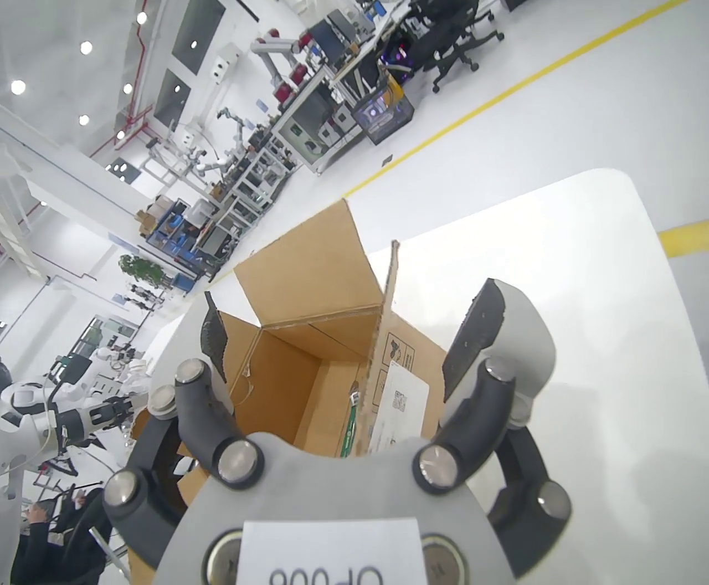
Q: What's the depth to the box @ (309, 332)?
1) 0.83 m
2) 0.42 m
3) 1.61 m
A: 2)
Q: Please determine how far apart the spot at pixel (351, 83) and the box @ (309, 332) are.
1) 0.73 m
2) 1.18 m
3) 1.93 m
4) 3.14 m
A: 4)
Q: Can you tell how far the spot at pixel (484, 173) is from the camera?
1) 2.03 m
2) 1.42 m
A: 2)
Q: I need the actual distance from the spot at pixel (201, 21) to the spot at pixel (58, 184), not the on-screen one.
1) 4.28 m
2) 0.63 m
3) 2.26 m
4) 1.19 m
A: 1)
Q: is the spot at pixel (103, 323) nearer to camera compared to the spot at pixel (58, 184)
1) No
2) Yes
A: 1)
Q: What's the distance from my viewpoint to the spot at pixel (338, 210)?
1) 0.68 m
2) 0.43 m
3) 0.27 m
A: 3)
